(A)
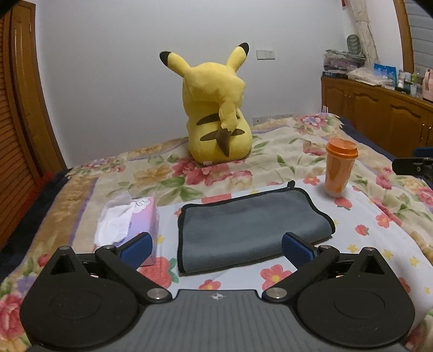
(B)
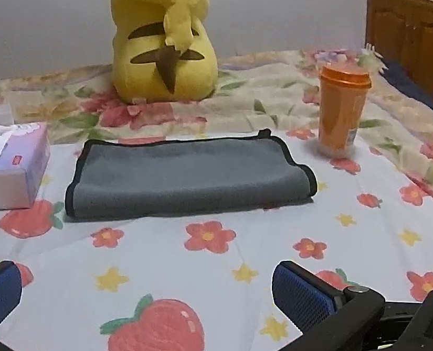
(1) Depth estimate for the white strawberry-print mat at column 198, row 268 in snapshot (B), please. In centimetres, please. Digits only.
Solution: 37.0
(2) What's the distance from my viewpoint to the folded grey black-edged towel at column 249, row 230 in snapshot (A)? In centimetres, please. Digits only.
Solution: 38.5
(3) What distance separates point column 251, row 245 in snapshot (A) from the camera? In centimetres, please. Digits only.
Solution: 34.3
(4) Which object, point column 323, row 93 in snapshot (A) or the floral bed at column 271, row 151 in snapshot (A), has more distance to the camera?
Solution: point column 323, row 93 in snapshot (A)
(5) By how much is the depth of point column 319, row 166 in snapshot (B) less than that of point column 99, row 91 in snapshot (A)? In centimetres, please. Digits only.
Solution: 72.8
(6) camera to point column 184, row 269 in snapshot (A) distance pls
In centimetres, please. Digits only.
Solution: 31.4
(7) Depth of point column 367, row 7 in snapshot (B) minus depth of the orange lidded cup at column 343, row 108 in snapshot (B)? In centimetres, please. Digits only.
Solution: 136.4
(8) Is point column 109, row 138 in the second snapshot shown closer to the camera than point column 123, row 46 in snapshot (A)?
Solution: yep
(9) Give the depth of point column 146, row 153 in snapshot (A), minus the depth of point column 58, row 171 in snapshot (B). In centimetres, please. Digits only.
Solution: 36.5
